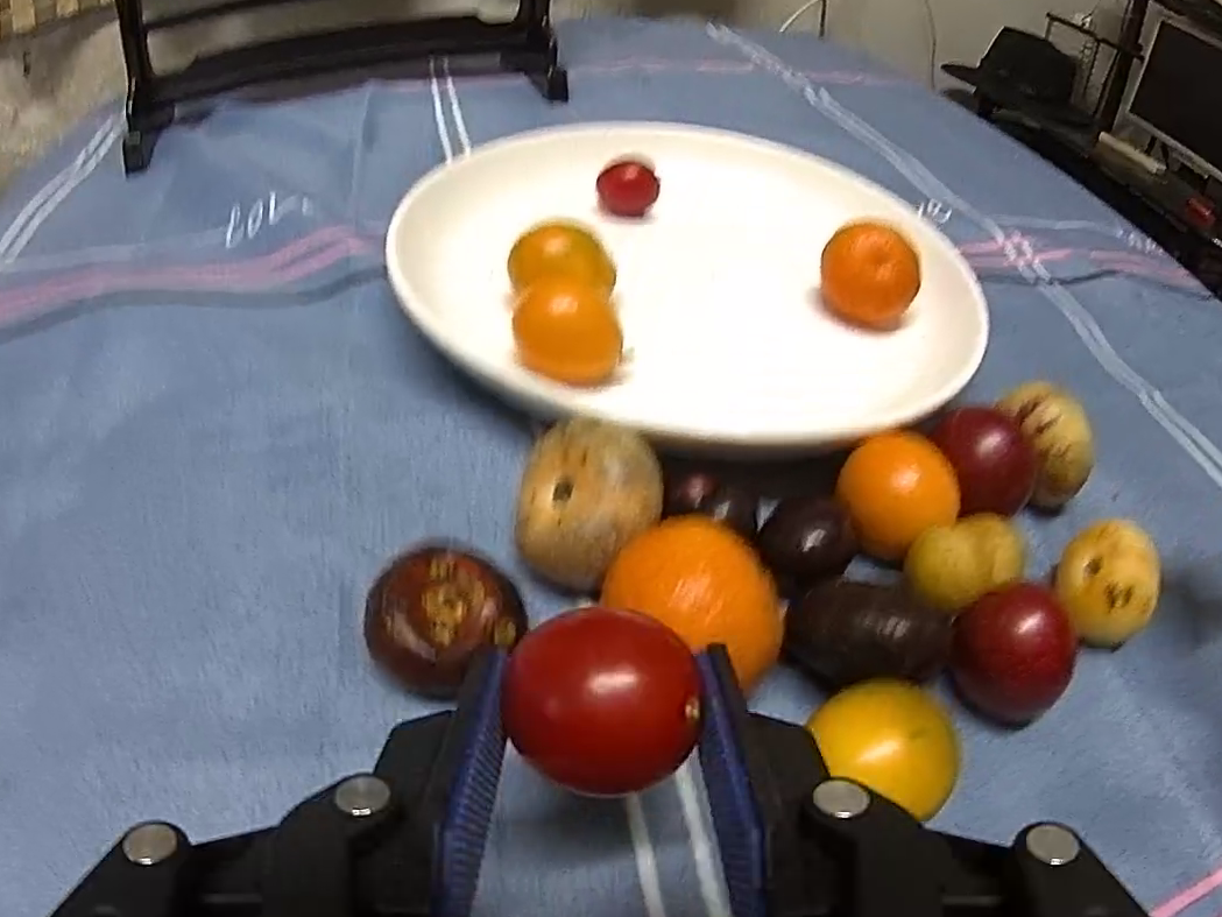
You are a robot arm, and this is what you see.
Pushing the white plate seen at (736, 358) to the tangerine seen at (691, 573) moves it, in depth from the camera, closer
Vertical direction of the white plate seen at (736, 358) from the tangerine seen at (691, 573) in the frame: up
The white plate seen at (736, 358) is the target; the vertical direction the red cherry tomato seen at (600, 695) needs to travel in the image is up.
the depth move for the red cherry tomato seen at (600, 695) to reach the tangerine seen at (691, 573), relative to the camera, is farther
